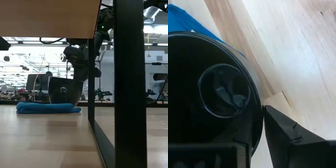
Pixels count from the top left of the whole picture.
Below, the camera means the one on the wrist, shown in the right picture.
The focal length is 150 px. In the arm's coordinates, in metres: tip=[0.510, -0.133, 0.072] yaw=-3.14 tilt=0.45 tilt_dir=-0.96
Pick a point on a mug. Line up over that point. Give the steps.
Mug: at (186, 88)
Where the gripper would land: (268, 100)
Offset right in the image ≈ -0.083 m
Offset up in the image ≈ 0.014 m
Image right, in the arm's axes = (cos(yaw), sin(yaw)) = (cos(-3.14), sin(-3.14)) = (-1.000, -0.002)
Image up, in the arm's axes = (-sin(yaw), cos(yaw)) = (0.002, -1.000)
Move = offset right × image right + offset up × image up = -0.083 × (-1.000, -0.002) + 0.014 × (0.002, -1.000) = (0.083, -0.014) m
Target = tip + move = (0.510, -0.133) + (0.083, -0.014) = (0.593, -0.147) m
Length of the move = √(0.083² + (-0.014)²) = 0.084 m
Lined up to begin with (within 0.02 m)? 0.084 ≥ 0.02, so no
